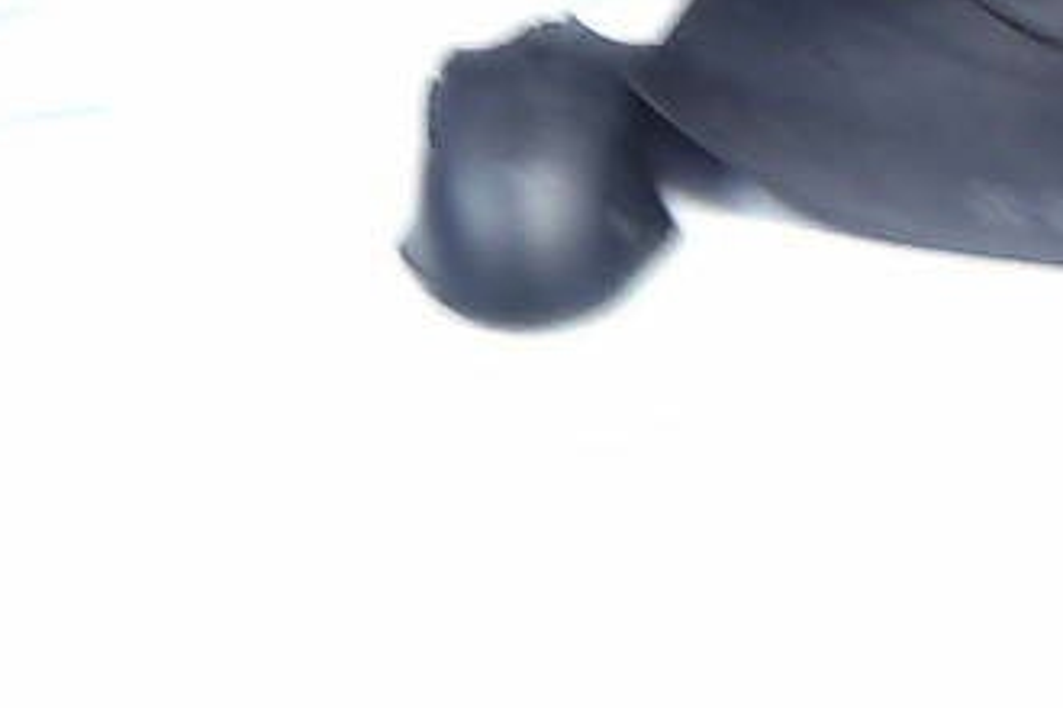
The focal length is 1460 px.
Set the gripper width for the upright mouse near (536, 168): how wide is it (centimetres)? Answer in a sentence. From the image, the width of the upright mouse near (536, 168) is estimated at 5.5 cm.
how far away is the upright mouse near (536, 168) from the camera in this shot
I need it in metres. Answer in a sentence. Measured from the camera, the upright mouse near (536, 168) is 0.336 m away.
